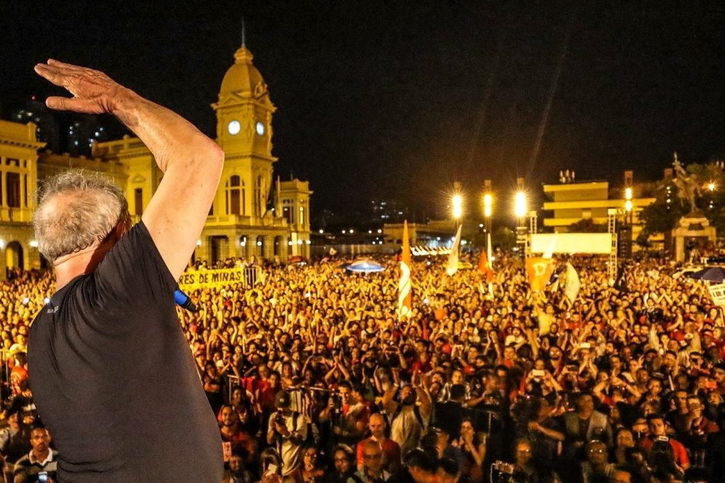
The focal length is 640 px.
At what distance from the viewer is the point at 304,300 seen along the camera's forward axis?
17.8m

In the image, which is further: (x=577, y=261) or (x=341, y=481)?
(x=577, y=261)

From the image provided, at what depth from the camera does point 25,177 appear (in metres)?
42.0

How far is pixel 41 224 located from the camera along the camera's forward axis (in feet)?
5.28

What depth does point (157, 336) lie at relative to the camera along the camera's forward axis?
1509mm

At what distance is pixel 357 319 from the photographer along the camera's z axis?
12762mm

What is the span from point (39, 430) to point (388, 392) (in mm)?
3543

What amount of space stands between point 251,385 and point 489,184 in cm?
761

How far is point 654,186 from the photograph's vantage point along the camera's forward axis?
77680 mm

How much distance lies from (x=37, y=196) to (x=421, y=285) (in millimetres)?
19464

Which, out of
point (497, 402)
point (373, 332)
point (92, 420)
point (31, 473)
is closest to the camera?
point (92, 420)

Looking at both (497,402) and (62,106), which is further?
(497,402)

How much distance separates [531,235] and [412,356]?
46.7ft

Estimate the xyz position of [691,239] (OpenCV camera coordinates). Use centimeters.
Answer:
(2319, -14, 4583)

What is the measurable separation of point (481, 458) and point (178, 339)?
4.79m

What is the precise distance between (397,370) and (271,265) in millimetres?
34448

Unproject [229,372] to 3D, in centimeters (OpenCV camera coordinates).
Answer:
(-192, 189, 910)

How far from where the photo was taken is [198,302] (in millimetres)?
16043

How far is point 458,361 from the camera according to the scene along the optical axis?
341 inches

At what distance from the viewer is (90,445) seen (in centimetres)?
152

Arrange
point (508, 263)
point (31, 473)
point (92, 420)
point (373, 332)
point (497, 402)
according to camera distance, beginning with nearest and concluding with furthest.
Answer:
point (92, 420) → point (31, 473) → point (497, 402) → point (373, 332) → point (508, 263)

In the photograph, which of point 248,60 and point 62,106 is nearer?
point 62,106

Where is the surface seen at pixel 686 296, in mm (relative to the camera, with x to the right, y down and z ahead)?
(8427, 1432, 16842)
